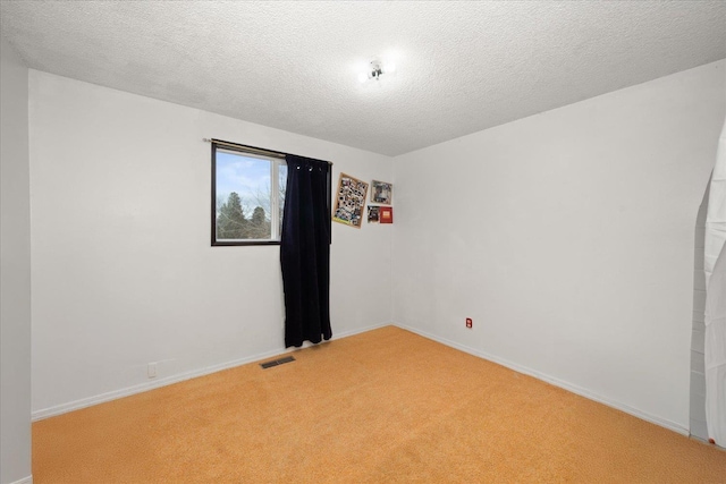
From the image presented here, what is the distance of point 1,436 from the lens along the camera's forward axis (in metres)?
1.34

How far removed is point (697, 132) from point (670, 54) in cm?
52

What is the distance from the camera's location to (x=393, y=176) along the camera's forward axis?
13.4 ft

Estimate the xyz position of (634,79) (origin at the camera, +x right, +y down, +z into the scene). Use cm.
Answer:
(186, -111, 200)

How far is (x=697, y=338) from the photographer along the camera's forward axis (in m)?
1.85

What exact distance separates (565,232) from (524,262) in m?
0.42

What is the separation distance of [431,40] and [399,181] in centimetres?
239

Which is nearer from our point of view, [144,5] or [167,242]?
[144,5]

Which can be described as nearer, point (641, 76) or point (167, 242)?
point (641, 76)

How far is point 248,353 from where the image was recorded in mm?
2900

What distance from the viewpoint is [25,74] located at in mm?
1863

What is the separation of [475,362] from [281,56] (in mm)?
3058

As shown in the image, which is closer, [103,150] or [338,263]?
[103,150]

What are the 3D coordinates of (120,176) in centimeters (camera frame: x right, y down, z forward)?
(-186, -51, 224)

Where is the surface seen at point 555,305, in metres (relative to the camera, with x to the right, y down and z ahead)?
(1.65, 0.54, 2.50)

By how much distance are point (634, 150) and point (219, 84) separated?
3.02 metres

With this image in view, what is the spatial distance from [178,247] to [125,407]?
1224 mm

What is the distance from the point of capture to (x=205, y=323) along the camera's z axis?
2650mm

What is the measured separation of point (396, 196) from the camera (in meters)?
4.04

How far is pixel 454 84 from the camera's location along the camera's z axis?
6.91ft

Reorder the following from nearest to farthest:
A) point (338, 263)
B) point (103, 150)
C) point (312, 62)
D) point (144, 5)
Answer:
1. point (144, 5)
2. point (312, 62)
3. point (103, 150)
4. point (338, 263)

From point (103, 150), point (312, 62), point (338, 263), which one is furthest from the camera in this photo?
point (338, 263)

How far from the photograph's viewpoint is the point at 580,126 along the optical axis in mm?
2334
